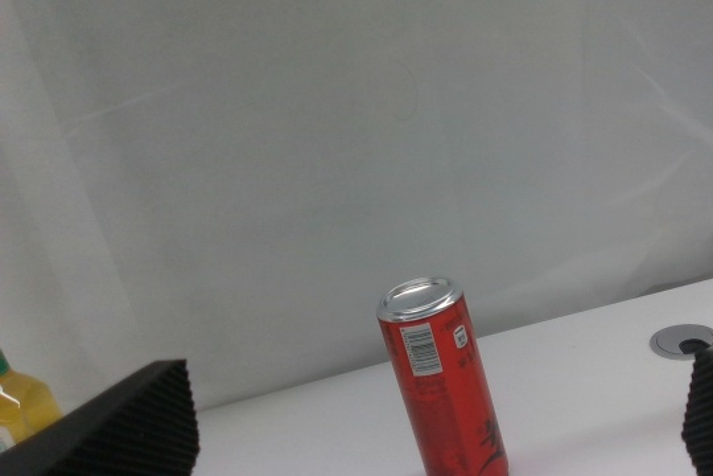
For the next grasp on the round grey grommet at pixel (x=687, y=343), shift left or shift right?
right

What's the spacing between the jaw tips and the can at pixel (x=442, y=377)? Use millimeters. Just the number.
231

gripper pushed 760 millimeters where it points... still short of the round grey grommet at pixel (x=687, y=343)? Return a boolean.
false

